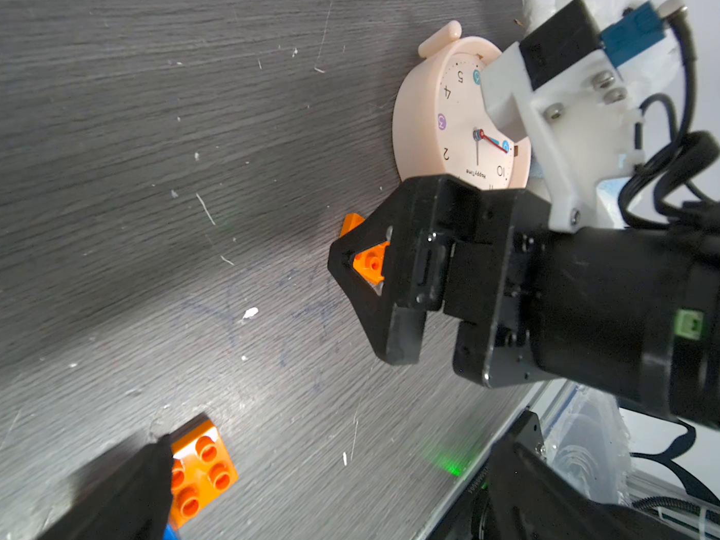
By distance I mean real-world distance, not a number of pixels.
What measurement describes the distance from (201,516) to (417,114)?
0.25 m

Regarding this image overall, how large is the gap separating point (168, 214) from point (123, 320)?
0.164ft

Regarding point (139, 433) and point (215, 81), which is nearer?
point (139, 433)

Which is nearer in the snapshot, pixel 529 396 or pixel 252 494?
pixel 252 494

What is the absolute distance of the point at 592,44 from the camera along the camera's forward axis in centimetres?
13.9

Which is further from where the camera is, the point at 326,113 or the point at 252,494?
the point at 326,113

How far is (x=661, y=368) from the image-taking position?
0.336 feet

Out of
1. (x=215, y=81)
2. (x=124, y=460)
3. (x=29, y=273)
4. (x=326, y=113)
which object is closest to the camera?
(x=29, y=273)

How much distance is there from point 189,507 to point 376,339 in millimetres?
120

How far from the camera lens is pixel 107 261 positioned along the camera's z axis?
0.456ft

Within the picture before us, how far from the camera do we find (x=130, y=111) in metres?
0.14

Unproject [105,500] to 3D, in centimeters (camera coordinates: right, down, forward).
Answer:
(-5.5, 4.6, 6.8)

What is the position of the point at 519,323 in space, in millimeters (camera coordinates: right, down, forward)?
(54, 17, 126)

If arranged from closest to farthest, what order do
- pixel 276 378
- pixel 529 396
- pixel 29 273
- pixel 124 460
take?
pixel 29 273, pixel 124 460, pixel 276 378, pixel 529 396

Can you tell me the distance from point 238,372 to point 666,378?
16.8cm

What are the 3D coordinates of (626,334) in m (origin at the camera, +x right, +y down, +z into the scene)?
(0.076, 0.017, 0.108)

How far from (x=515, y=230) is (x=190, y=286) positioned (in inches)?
5.61

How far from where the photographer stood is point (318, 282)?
211 mm

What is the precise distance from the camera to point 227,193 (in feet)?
0.57

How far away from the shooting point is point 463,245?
0.13 metres

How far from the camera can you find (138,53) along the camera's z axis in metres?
0.15

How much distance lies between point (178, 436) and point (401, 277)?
13.2 centimetres

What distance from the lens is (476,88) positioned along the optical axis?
264mm
